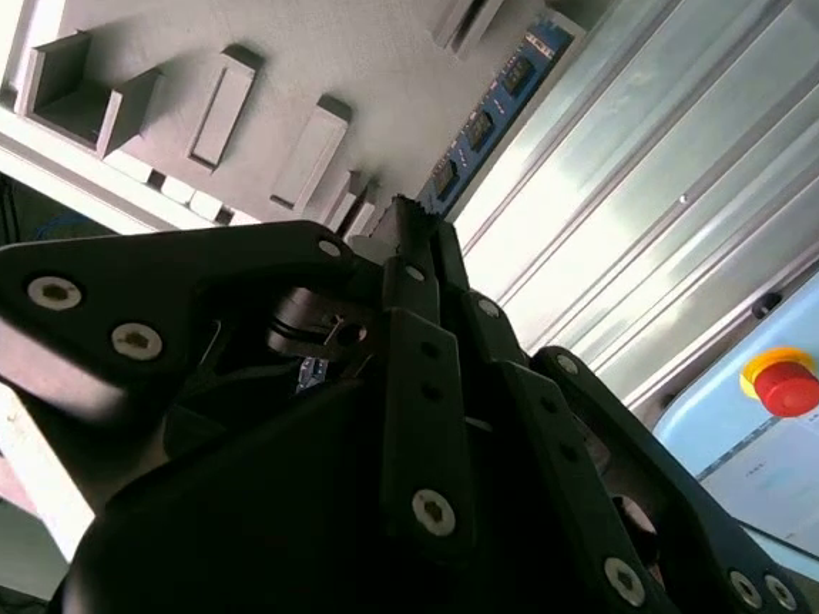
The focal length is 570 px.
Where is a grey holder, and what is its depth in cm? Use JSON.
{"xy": [83, 120], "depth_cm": 25.4}
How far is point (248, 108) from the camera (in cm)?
27.0
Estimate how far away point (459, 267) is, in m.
0.145
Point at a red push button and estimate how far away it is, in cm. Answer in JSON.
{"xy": [788, 391], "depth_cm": 29.0}
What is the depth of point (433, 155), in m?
0.279
